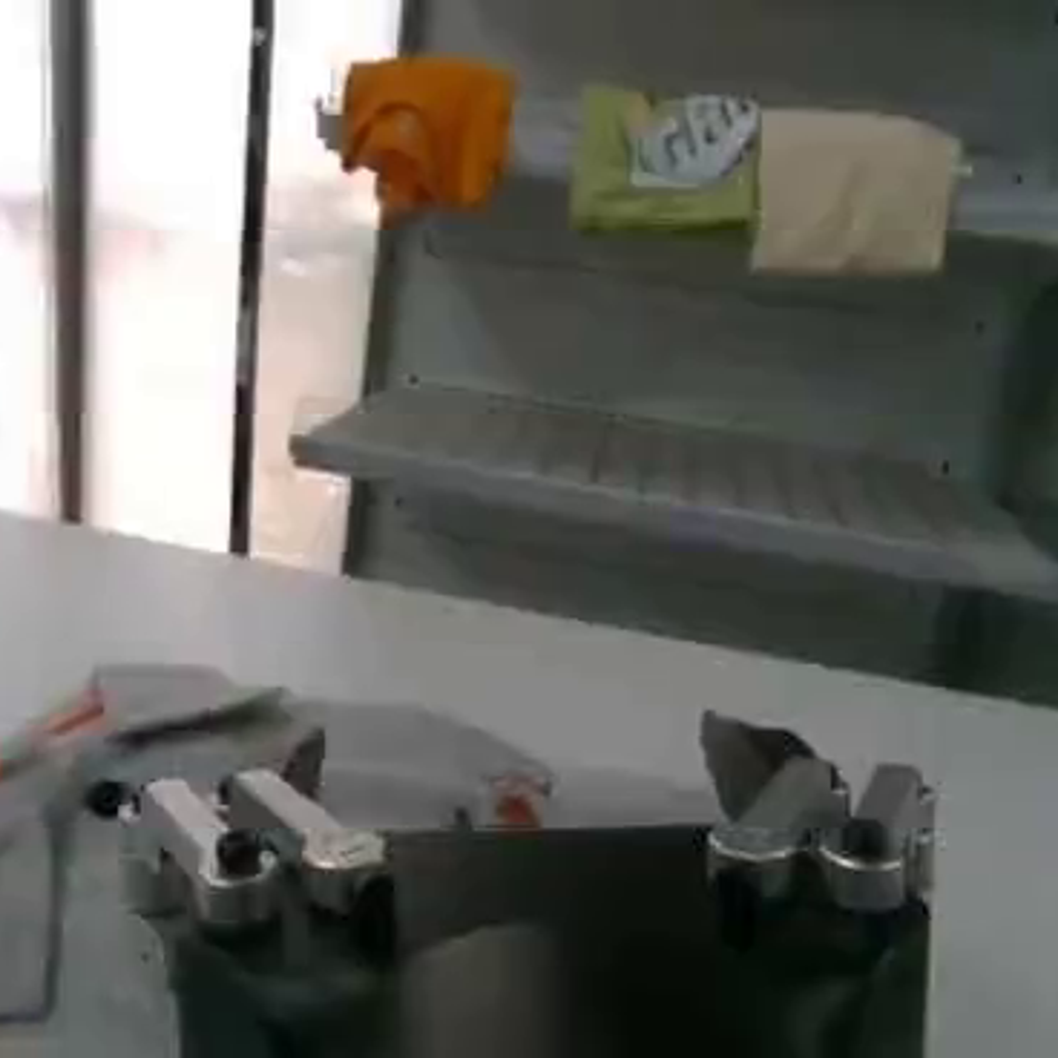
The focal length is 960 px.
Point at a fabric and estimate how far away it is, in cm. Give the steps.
Position in the image: (861, 171)
Edge pixels: (759, 188), (948, 203)
Span in pixels = sqrt((948 - 759)**2 + (203 - 188)**2) = 190 px
Actual span ~ 18.8 cm
Distance = focal length * actual span / span in pixels = 960 * 18.8 / 190 = 95.0 cm
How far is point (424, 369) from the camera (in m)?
1.487
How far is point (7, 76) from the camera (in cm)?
176.4
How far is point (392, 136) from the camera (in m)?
1.008
